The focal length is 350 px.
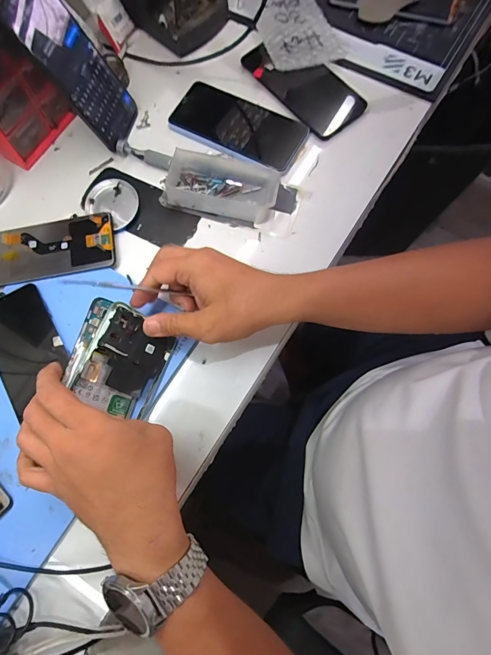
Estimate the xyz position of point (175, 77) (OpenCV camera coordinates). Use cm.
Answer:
(-10.0, -34.0, 51.3)

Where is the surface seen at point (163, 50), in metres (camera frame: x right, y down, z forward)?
(-0.118, -0.382, 0.521)

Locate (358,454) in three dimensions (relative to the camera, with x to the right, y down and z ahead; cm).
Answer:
(11.1, 12.9, 34.1)

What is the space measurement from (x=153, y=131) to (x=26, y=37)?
0.154 m

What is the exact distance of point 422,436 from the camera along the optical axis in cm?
30.2

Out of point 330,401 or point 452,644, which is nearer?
point 452,644

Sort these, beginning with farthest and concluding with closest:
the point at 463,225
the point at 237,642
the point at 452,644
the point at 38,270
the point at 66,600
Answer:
the point at 463,225, the point at 38,270, the point at 66,600, the point at 237,642, the point at 452,644

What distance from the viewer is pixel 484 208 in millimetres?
1326

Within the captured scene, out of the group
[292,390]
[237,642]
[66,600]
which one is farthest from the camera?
[292,390]

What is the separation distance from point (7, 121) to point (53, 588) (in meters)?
0.515

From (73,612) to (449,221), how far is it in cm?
151.5

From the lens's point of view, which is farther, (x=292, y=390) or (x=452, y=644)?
(x=292, y=390)

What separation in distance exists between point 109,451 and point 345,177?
412mm

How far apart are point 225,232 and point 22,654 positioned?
45.2 centimetres

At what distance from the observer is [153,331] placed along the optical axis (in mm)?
326

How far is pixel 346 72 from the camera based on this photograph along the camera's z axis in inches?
19.98

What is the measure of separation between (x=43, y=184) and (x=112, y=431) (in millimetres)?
365

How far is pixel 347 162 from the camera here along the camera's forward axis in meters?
0.460

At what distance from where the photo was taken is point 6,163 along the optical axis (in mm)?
445

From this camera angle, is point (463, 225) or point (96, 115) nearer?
point (96, 115)

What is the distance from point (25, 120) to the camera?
17.36 inches

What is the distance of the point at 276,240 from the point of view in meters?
0.420

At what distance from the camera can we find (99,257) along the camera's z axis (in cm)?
39.8
